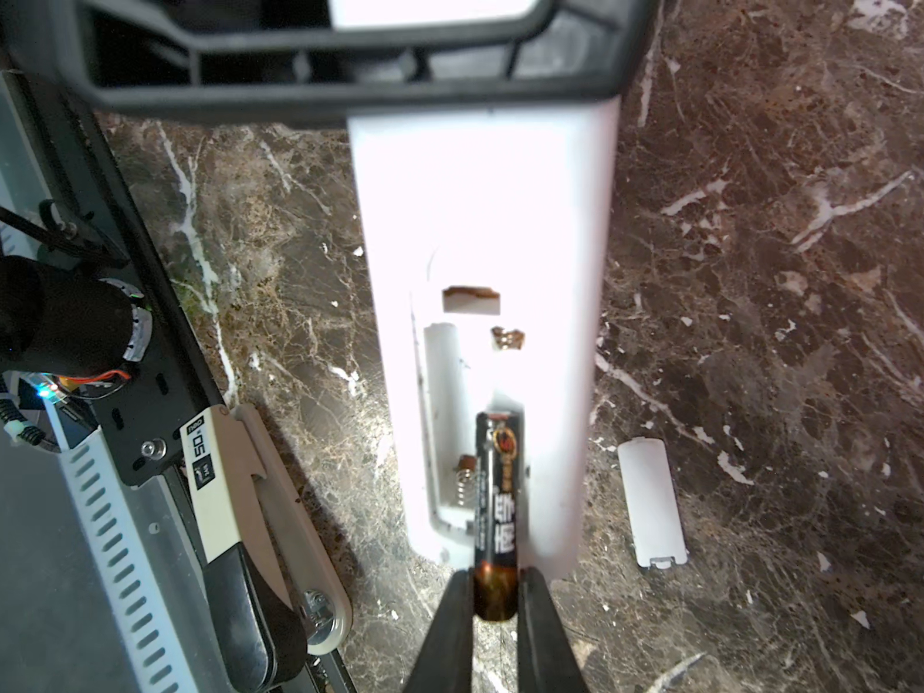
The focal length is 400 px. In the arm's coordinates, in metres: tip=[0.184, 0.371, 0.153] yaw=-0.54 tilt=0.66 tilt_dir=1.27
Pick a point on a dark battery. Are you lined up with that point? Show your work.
Dark battery: at (498, 426)
Where the gripper would land if it went straight down: (487, 591)
Gap right in the picture ~ 0.005 m
Gap up in the picture ~ 0.036 m
Picture right, in the arm's axes = (cos(yaw), sin(yaw)) = (cos(-0.54), sin(-0.54)) = (0.858, -0.514)
Picture up, in the arm's axes = (-sin(yaw), cos(yaw)) = (0.514, 0.858)
Move = gap right * picture right + gap up * picture up = 0.005 * (0.858, -0.514) + 0.036 * (0.514, 0.858) = (0.023, 0.028) m
Target = tip + move = (0.184, 0.371) + (0.023, 0.028) = (0.207, 0.399) m
Length of the move = sqrt(0.023**2 + 0.028**2) = 0.036 m
Lined up (within 0.02 m)? 0.036 >= 0.02, so no
